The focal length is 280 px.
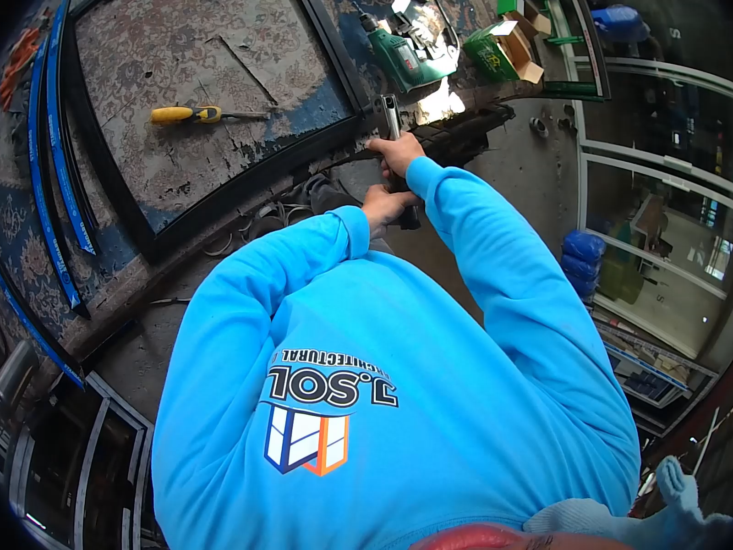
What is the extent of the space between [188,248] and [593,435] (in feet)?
1.938

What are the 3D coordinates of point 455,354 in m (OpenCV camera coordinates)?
(0.074, 0.067, 0.223)

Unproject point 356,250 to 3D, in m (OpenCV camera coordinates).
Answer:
(-0.014, -0.034, 0.397)

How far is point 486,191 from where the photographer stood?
1.133 ft

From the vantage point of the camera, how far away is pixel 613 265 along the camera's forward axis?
2.235 m

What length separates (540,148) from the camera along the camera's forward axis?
1860 mm

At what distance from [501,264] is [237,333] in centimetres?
28.7

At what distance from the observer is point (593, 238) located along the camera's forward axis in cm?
216.7

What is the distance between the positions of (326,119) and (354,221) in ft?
0.751

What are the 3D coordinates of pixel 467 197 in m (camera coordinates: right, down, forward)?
(0.132, -0.101, 0.345)

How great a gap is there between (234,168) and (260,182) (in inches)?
2.16

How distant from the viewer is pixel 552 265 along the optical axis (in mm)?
266

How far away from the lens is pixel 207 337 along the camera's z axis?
211 millimetres

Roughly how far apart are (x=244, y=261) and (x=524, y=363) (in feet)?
1.035

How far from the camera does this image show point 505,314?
0.287 m

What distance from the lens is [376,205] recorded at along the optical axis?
414 millimetres

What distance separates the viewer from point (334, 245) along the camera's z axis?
0.364m

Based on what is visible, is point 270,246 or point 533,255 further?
point 270,246

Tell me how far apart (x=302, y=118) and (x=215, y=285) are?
342 mm
